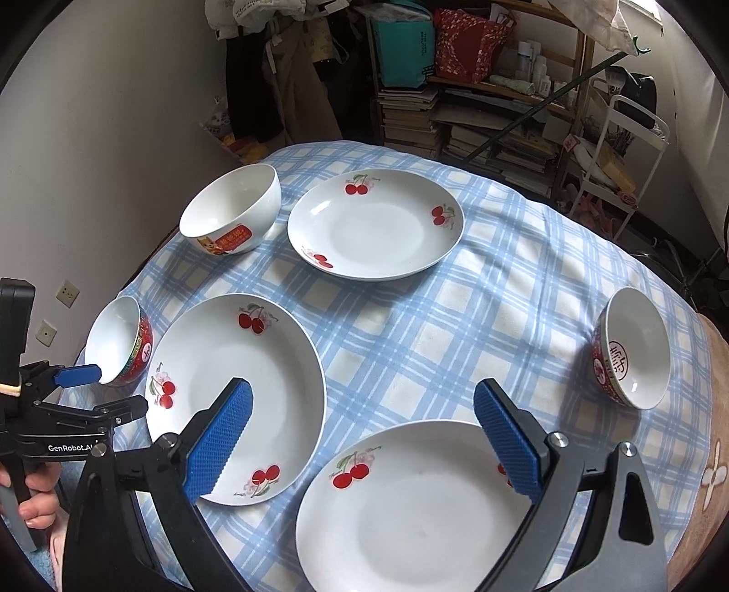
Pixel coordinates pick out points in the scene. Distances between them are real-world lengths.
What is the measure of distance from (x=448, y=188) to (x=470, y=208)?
4.8cm

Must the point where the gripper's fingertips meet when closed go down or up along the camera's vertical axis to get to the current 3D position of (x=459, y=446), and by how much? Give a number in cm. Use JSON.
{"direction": "down", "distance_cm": 6.7}

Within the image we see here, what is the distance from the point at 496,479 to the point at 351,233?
27.8 cm

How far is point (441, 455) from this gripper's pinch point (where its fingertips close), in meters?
0.11

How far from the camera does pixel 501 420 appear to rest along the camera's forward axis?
0.08 metres

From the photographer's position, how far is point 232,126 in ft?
2.65

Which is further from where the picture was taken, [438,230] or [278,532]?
[438,230]

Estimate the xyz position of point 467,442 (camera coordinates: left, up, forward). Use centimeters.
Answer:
(-7.4, -10.0, 17.2)

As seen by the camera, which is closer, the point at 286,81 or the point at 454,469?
the point at 454,469

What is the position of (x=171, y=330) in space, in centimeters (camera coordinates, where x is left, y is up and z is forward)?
(18.9, -2.8, 23.0)

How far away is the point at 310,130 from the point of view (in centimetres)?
89.9

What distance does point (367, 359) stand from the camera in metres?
0.23

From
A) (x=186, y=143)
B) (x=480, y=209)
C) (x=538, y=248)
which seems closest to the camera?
(x=538, y=248)

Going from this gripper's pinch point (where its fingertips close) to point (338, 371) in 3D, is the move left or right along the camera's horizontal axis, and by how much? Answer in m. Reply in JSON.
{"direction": "left", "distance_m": 0.021}

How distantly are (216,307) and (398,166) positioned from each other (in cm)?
30.8

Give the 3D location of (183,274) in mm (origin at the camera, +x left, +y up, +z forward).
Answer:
(240, 37, 320)

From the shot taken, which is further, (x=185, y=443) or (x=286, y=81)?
(x=286, y=81)

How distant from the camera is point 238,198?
0.34 meters

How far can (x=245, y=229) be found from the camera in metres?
0.27

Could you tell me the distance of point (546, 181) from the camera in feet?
2.49

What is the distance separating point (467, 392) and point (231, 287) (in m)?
0.26

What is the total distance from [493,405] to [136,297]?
1.503ft

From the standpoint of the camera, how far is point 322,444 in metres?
0.20

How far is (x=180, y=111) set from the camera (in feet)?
2.34

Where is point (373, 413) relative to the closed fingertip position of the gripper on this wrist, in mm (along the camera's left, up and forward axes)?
(-7, -50, 78)

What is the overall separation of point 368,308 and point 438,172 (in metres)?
0.23

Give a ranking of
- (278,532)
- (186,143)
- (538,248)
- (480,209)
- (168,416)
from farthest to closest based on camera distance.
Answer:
(186,143)
(480,209)
(538,248)
(168,416)
(278,532)
